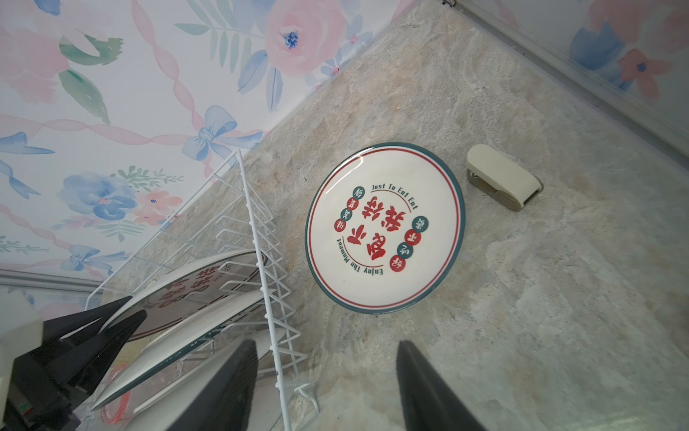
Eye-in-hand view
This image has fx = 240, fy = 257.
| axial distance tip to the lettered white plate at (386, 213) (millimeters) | 210 |
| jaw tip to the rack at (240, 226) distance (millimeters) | 414 |
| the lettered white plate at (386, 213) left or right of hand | right |
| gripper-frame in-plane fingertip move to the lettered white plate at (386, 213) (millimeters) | right by 78 / down by 47 |
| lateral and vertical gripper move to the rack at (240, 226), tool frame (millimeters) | left by 162 / down by 144 |
